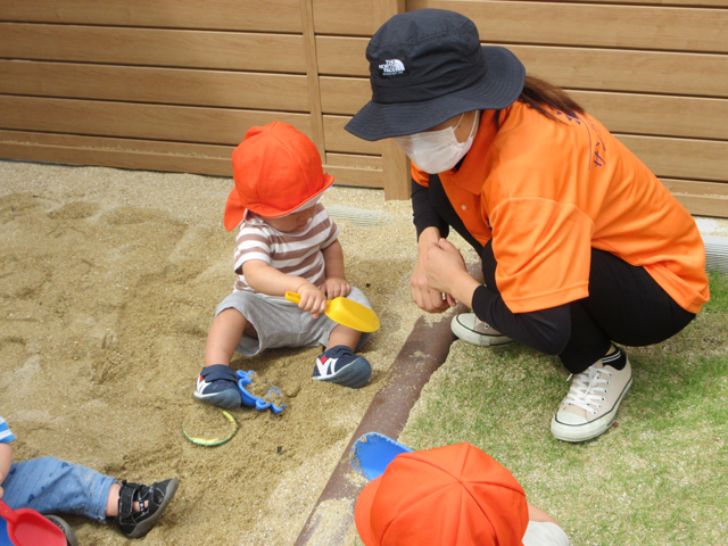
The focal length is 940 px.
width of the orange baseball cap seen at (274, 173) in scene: 0.19 metres.
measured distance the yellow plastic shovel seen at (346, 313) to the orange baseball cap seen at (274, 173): 0.34 metres.
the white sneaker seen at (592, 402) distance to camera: 1.83 metres.
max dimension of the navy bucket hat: 0.29 metres.
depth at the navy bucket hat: 1.50 metres.
